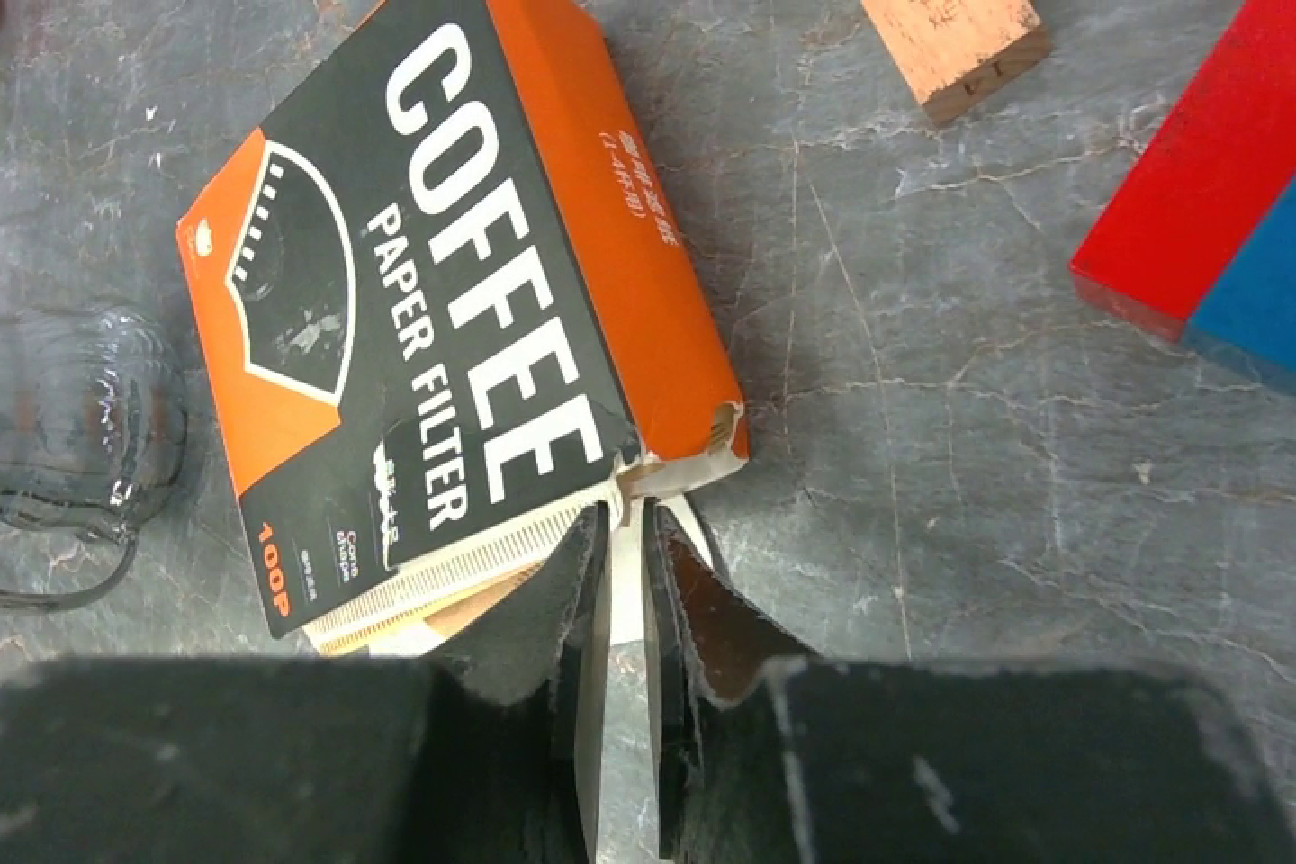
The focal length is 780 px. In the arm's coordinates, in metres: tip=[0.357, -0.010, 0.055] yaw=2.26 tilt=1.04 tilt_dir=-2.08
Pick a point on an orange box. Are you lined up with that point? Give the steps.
Orange box: at (468, 360)
Going straight down, the gripper lands at: (736, 510)
Error right in the picture ≈ -0.038 m
Error up in the picture ≈ 0.033 m
Picture right, in the arm's axes = (cos(yaw), sin(yaw)) = (cos(2.26), sin(2.26)) = (-0.636, 0.772)
Picture up, in the arm's axes = (-sin(yaw), cos(yaw)) = (-0.772, -0.636)
Move = error right × picture right + error up × picture up = -0.038 × (-0.636, 0.772) + 0.033 × (-0.772, -0.636) = (-0.001, -0.050) m
Target = tip + move = (0.357, -0.010) + (-0.001, -0.050) = (0.356, -0.060) m
Distance to move = √((-0.001)² + (-0.050)²) = 0.050 m
Lined up (within 0.02 m)? 0.050 ≥ 0.02, so no
